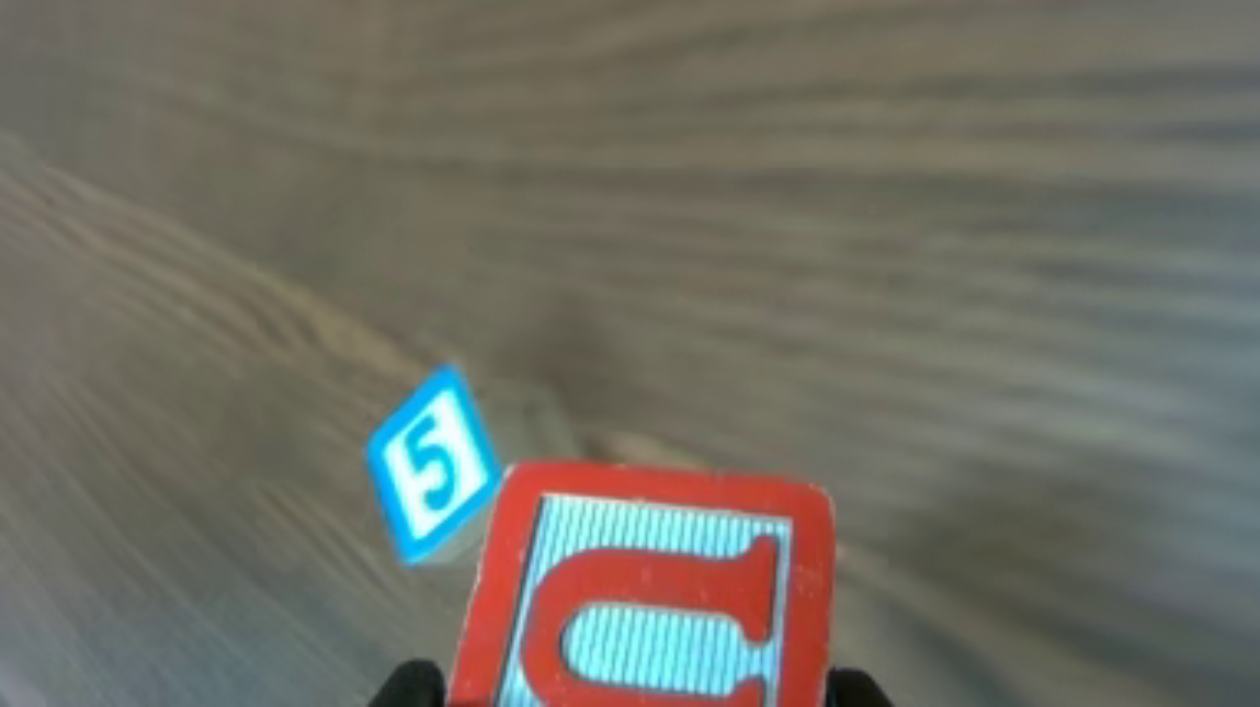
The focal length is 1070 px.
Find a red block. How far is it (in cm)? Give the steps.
Position in the image: (646, 646)
Opposite edges: (460, 659), (824, 688)
Span in pixels = √((824 − 460)² + (688 − 659)²) = 365 px
True span ≈ 3.0 cm
Distance from the camera = focal length × true span / span in pixels = 1070 × 3.0 / 365 = 8.8 cm
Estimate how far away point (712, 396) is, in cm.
21.1
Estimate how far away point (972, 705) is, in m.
0.171
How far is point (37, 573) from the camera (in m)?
0.364
